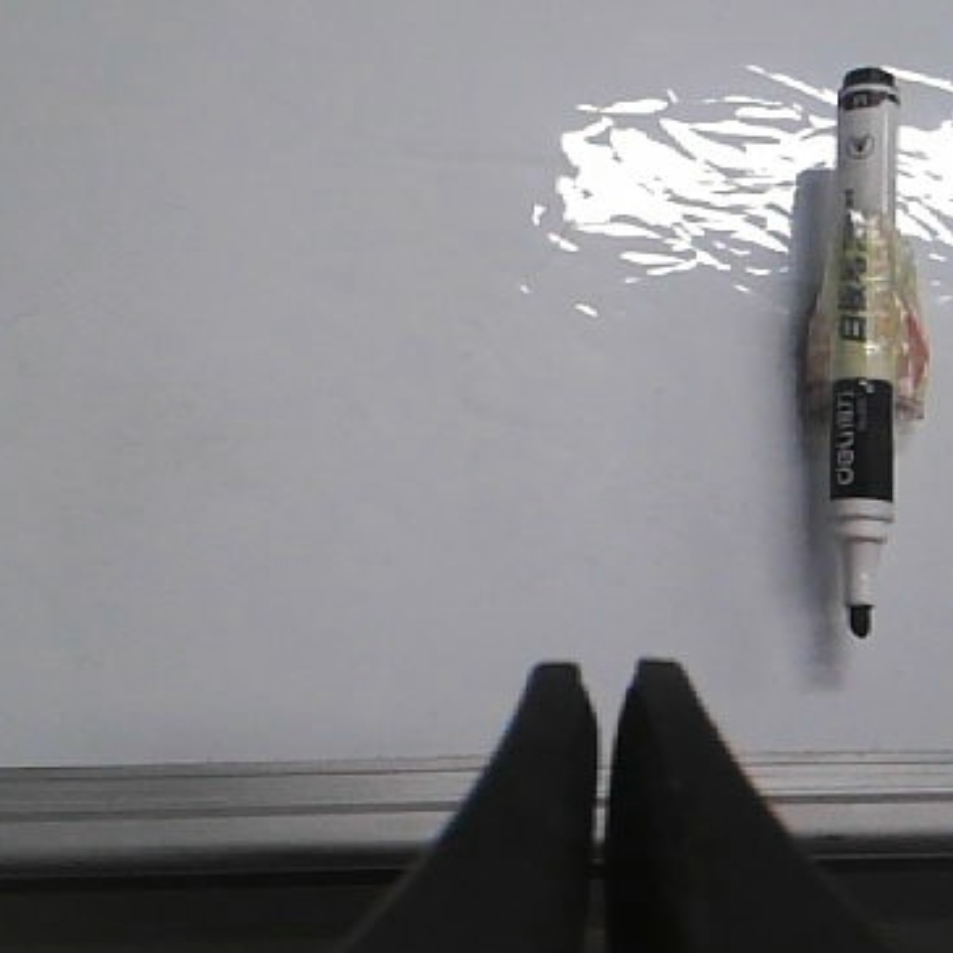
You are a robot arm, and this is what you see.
Please find the distance between the marker near column 862, row 289 and the gripper's fingertips. Use meters. A rough figure will do. 0.20 m.
